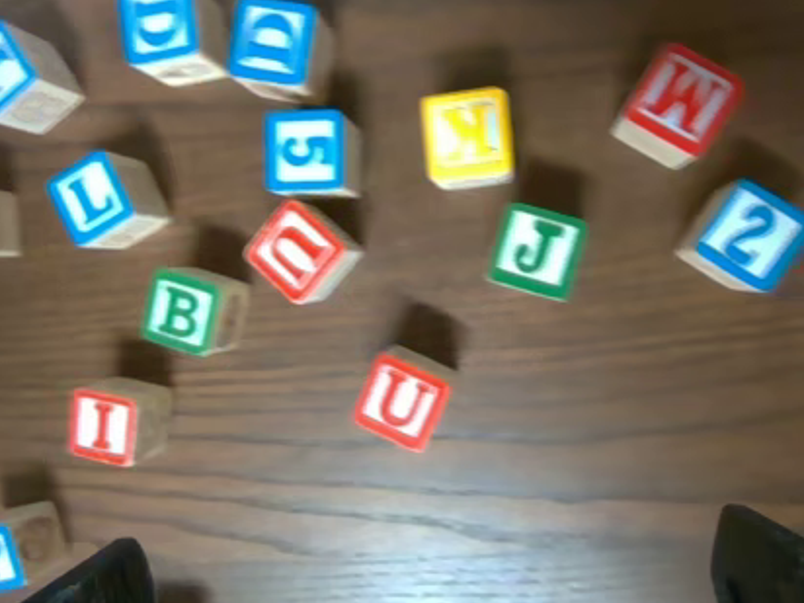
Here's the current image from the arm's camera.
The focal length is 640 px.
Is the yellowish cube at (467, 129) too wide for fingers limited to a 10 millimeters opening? Yes.
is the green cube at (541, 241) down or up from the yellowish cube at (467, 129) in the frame down
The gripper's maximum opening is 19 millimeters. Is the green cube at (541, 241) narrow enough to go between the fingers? No.
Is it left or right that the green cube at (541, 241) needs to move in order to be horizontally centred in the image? left
